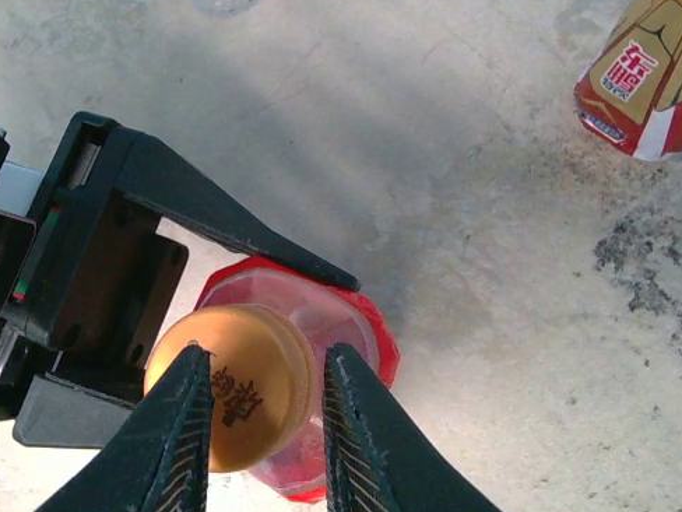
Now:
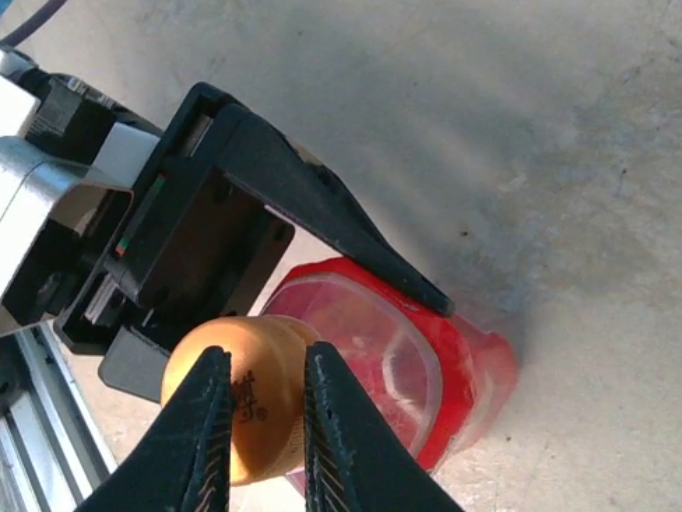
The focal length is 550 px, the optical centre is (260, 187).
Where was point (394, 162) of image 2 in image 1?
[269, 217]
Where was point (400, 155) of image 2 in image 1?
[275, 211]
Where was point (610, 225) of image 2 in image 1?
[456, 285]
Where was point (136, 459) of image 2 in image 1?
on the gripper
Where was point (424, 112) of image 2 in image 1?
[298, 170]
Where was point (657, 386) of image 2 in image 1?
[490, 430]
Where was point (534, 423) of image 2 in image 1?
hidden
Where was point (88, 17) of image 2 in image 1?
out of view
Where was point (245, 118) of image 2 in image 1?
moved
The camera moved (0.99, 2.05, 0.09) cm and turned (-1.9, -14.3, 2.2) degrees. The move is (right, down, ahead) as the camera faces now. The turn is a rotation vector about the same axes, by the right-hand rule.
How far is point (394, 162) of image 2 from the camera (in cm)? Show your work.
Match in image 1: (269, 217)
Lens distortion: small
With the camera's turn undone = (269, 217) rotated by (1.9, 14.3, -2.2) degrees = (411, 196)
Parallax in y = 196 - 162 = 34 px
Pixels from centre = 196 - 187 = 9 px
Depth = (focal length × move down - pixels from centre × move ahead) / parallax = (550 × 2.05 - 9 × 0.09) / 34 = (1127.5 - 0.81) / 34 = 1126.69 / 34 = 33.1 cm
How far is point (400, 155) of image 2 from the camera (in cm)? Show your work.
Match in image 1: (275, 211)
Lens distortion: small
With the camera's turn undone = (275, 211) rotated by (1.9, 14.3, -2.2) degrees = (417, 190)
Parallax in y = 190 - 155 = 35 px
Pixels from centre = 190 - 187 = 3 px
Depth = (focal length × move down - pixels from centre × move ahead) / parallax = (550 × 2.05 - 3 × 0.09) / 35 = (1127.5 - 0.27) / 35 = 1127.23 / 35 = 32.2 cm
